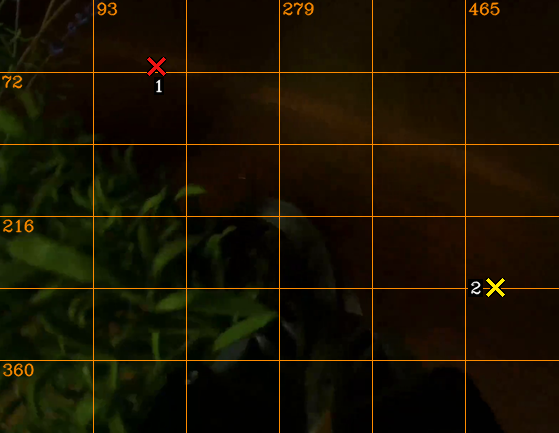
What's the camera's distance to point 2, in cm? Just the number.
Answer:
18.5
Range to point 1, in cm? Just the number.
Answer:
31.2
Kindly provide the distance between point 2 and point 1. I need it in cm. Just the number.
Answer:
32.3
